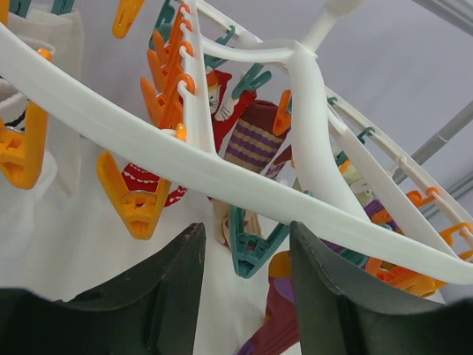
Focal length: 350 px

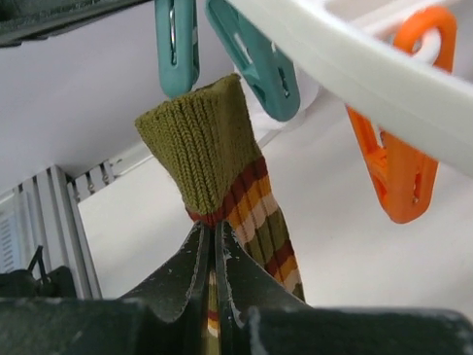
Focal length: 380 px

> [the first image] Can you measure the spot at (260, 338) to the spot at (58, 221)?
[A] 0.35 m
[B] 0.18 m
[A] 0.35 m
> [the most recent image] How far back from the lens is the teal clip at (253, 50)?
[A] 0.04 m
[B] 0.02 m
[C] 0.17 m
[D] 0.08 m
[C] 0.17 m
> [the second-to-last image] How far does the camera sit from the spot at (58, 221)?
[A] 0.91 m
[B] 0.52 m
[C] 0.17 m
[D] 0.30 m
[B] 0.52 m
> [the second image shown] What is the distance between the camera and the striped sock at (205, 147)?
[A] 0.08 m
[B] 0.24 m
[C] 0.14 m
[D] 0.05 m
[C] 0.14 m
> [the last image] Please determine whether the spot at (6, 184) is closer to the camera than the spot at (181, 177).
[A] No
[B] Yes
[A] No
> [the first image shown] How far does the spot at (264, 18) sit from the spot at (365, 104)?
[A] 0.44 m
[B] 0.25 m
[B] 0.25 m
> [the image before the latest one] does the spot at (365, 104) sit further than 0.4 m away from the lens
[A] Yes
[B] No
[A] Yes
